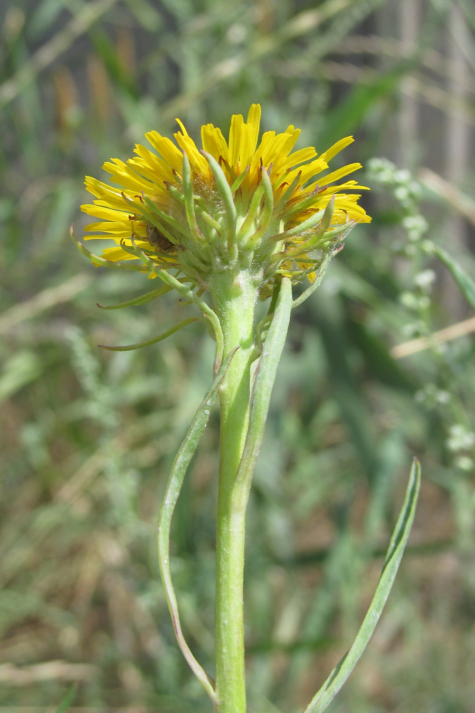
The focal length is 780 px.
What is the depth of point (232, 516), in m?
0.094
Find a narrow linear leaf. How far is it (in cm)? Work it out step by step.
Location: (169, 512)
Edges: (209, 694), (234, 349)
Apparent size = sqrt((234 - 209)^2 + (694 - 349)^2) = 346 px
Real size: about 4.1 cm
Distance from the camera = focal length * real size / apparent size = 780 * 4.1 / 346 = 9.2 cm
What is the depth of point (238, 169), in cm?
10.7
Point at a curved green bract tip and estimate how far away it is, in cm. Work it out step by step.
Location: (102, 260)
Edges: (69, 233), (145, 272)
Apparent size = sqrt((145 - 69)^2 + (272 - 233)^2) = 85 px
Real size: about 1.1 cm
Distance from the camera = focal length * real size / apparent size = 780 * 1.1 / 85 = 10.1 cm
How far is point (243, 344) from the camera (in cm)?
10.2
